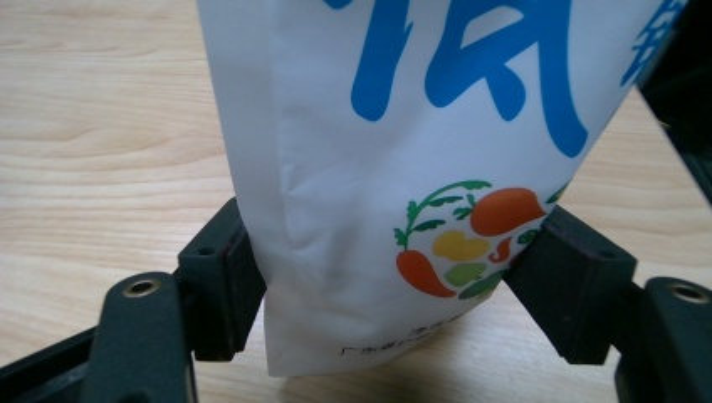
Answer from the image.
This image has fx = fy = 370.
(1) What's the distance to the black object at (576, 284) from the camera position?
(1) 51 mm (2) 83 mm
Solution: 2
